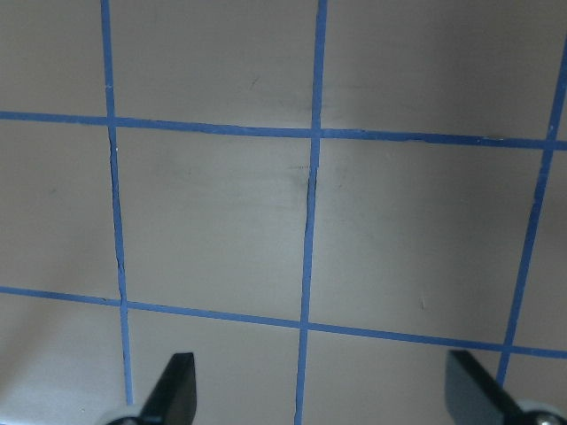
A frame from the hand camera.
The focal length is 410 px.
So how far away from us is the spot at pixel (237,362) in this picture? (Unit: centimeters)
About 53.8 cm.
